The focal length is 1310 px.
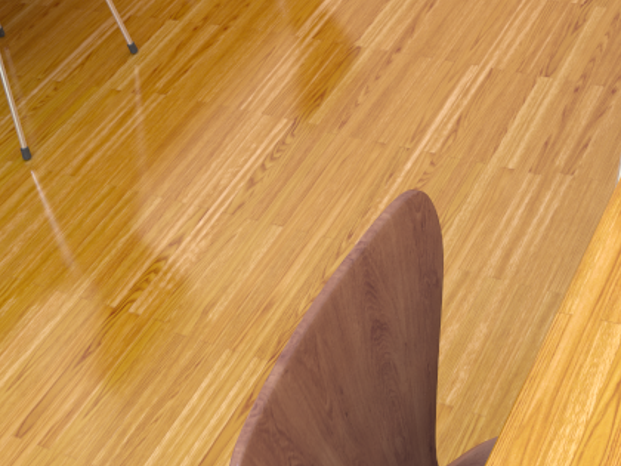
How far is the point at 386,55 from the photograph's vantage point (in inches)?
107

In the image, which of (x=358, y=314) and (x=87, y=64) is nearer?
(x=358, y=314)

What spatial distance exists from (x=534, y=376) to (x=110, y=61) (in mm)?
1951

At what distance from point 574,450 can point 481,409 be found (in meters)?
0.88

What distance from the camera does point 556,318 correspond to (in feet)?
3.73

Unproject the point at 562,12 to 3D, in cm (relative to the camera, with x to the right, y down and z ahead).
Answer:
(53, -46, 275)

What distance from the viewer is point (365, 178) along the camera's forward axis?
2.39 metres

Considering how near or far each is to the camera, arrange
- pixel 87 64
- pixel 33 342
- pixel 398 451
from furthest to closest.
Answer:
pixel 87 64 → pixel 33 342 → pixel 398 451

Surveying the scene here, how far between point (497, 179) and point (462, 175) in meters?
0.07

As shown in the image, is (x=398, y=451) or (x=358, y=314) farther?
(x=398, y=451)

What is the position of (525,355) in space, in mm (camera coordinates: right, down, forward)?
(325, 185, 1967)

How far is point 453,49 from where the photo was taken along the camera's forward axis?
270cm

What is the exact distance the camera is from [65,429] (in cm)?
199

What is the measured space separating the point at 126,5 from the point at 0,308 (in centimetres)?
106

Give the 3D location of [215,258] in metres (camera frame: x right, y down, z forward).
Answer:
(-0.16, 0.04, 2.27)

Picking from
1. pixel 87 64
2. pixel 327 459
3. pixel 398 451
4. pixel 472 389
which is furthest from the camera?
pixel 87 64

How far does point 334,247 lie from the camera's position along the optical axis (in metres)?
2.24

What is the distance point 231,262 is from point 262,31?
79 centimetres

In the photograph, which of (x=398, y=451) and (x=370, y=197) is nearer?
(x=398, y=451)

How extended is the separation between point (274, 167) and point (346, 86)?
292 mm

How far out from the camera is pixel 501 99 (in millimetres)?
2527

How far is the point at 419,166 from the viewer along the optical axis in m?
2.39

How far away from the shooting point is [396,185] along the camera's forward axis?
2356mm
